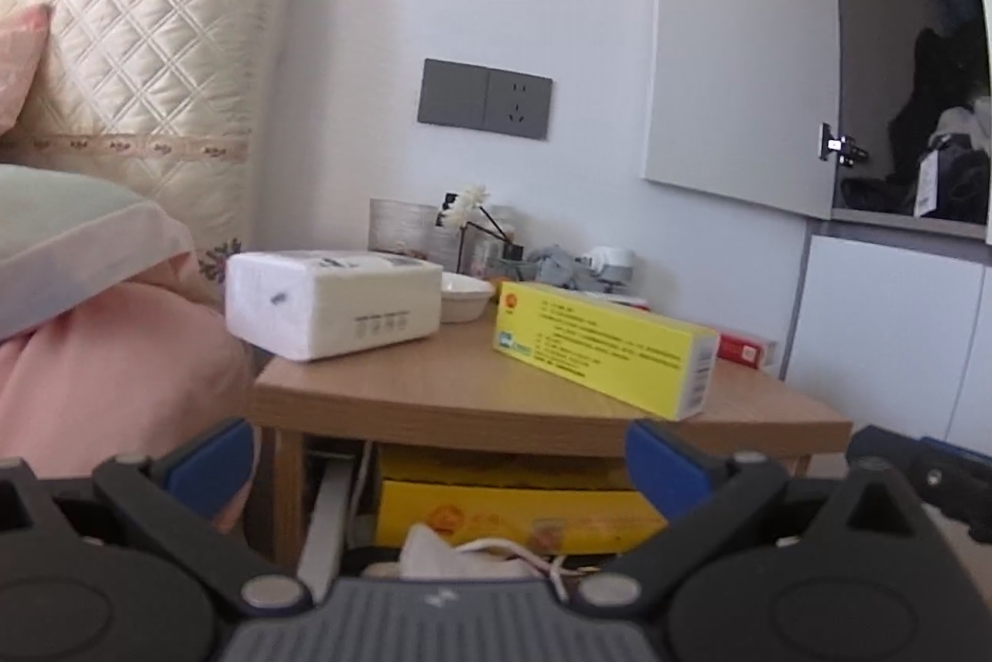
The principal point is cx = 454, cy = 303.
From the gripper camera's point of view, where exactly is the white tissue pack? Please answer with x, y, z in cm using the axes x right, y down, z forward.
(-8.2, 1.1, 32.7)
